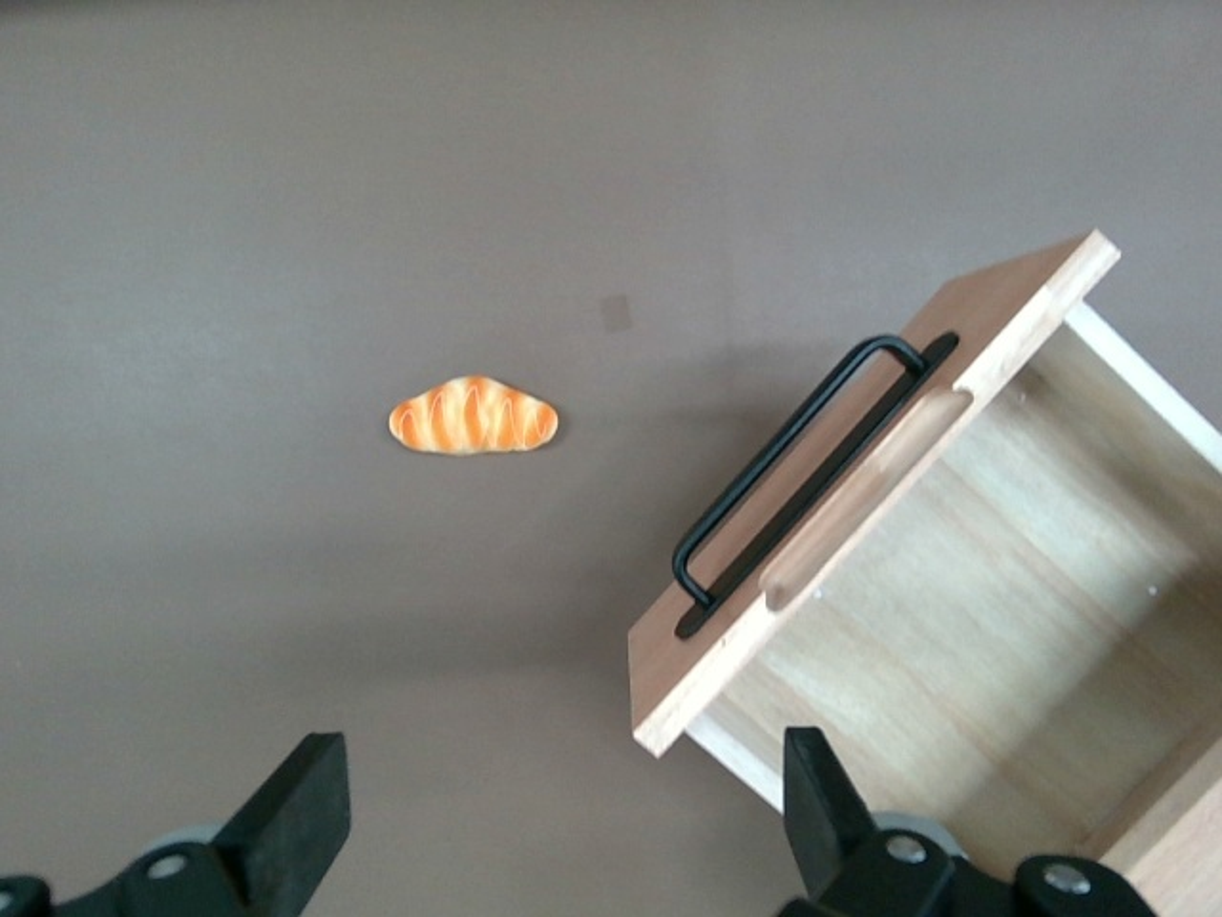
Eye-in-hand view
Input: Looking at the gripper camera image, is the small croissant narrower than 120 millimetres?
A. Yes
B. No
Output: A
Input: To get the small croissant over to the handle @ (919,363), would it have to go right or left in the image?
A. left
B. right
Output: B
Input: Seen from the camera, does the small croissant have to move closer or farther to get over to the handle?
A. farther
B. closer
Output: B
